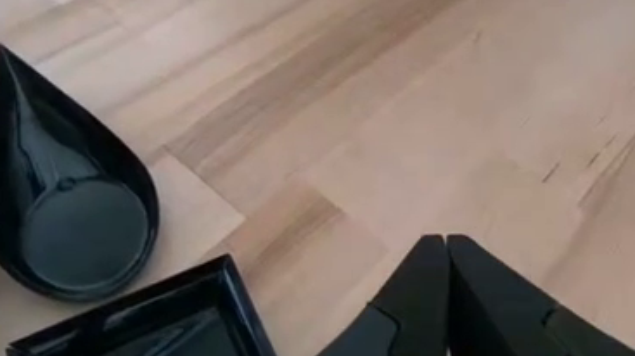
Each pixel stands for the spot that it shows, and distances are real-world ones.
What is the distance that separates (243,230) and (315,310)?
0.039 m

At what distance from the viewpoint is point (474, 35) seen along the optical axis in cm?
26.6

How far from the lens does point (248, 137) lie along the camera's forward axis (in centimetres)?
22.6

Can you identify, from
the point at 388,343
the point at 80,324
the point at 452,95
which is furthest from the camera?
the point at 452,95

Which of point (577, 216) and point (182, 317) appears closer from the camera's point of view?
point (182, 317)

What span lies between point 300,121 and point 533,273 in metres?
0.109

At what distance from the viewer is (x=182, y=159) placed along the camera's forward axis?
0.720ft

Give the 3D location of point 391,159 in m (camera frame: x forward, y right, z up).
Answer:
(0.222, 0.030, 0.007)

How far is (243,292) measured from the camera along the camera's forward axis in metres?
0.175

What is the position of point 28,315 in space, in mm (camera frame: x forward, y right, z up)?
(185, -87, -42)

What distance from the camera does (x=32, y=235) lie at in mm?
195

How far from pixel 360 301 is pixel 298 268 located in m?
0.024

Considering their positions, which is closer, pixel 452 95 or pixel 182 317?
pixel 182 317

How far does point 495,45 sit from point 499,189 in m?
0.085

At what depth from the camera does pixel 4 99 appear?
0.671ft

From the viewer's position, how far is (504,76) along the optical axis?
0.823 ft

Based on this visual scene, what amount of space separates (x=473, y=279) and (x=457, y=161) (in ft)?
0.480

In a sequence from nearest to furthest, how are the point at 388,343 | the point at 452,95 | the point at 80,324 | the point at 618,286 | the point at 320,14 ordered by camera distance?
1. the point at 388,343
2. the point at 80,324
3. the point at 618,286
4. the point at 452,95
5. the point at 320,14

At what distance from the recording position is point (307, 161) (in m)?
0.221

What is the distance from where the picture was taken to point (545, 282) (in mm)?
193

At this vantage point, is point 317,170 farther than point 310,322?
Yes

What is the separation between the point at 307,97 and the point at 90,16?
0.104 m

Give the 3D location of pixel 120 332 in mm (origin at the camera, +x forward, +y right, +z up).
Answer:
(175, -57, -45)
